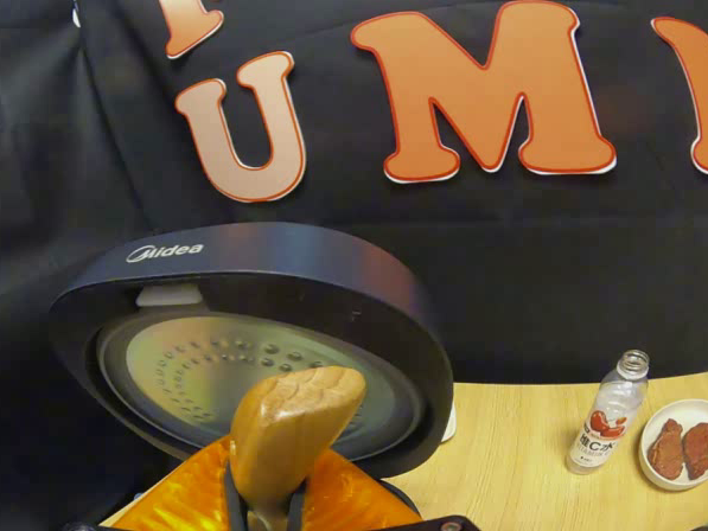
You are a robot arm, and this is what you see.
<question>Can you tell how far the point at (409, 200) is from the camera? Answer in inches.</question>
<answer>23.6 inches</answer>
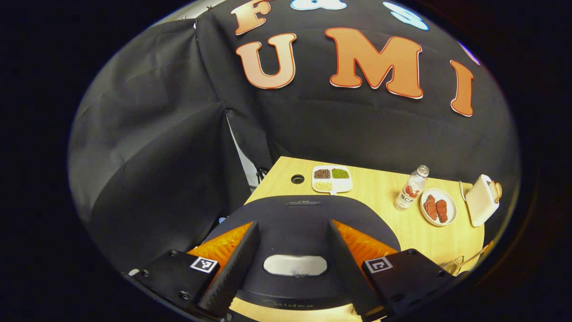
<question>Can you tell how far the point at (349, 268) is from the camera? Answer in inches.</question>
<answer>2.7 inches</answer>
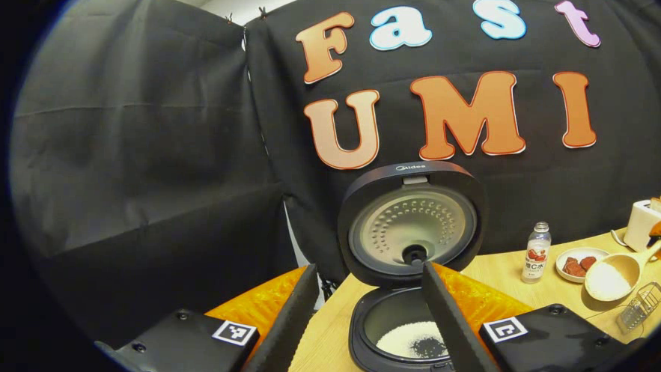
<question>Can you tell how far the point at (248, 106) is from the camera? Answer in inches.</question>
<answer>38.5 inches</answer>
